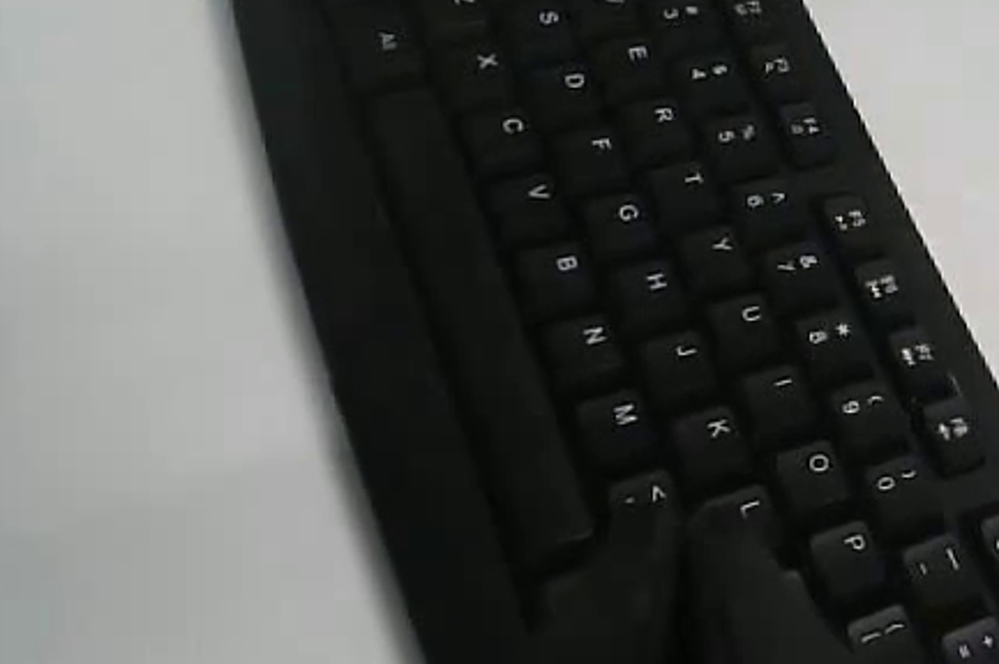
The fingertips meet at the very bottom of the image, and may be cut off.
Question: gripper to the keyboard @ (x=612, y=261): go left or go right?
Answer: left

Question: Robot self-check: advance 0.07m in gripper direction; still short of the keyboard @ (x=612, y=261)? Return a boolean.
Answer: True

